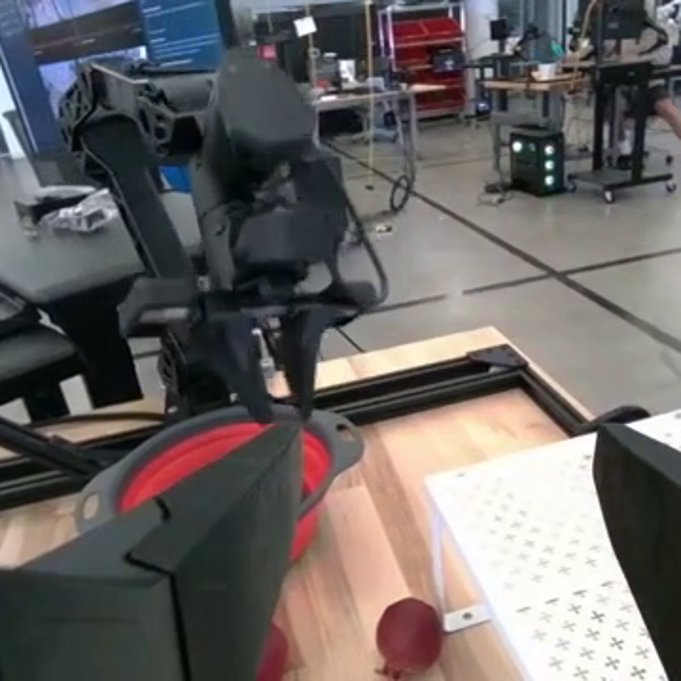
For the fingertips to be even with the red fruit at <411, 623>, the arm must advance twenty-three centimetres.
